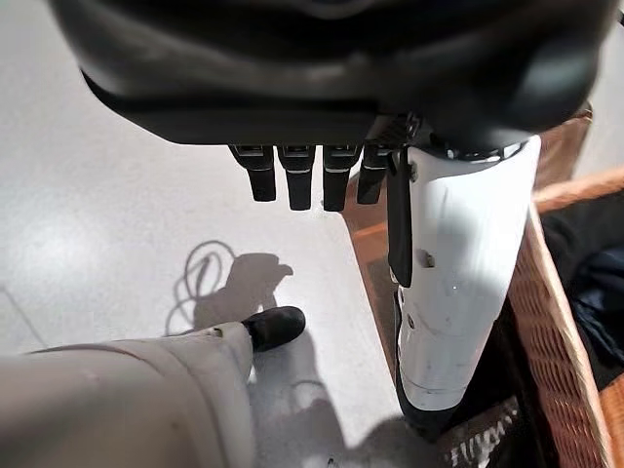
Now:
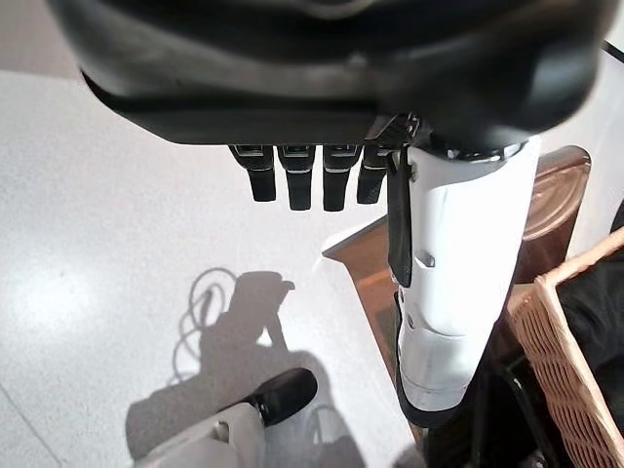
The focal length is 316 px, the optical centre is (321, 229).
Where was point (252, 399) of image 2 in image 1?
[244, 323]
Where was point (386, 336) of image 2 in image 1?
[376, 286]
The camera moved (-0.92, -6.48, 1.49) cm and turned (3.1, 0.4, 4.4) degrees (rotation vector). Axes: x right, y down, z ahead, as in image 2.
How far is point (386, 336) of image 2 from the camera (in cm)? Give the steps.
Match in image 1: (376, 286)
Lens distortion: small
Without the rotation = (376, 286) rotated by (-3.1, -0.4, -4.4) degrees = (379, 299)
Disparity in y = 299 - 336 = -37 px
Pixels from centre = 299 - 229 = 70 px
Depth = (focal length * move down - pixels from centre * move ahead) / disparity = (316 * (-6.48) - 70 * 1.49) / (-37) = (-2047.68 - 104.3) / (-37) = -2151.98 / (-37) = 58.2 cm
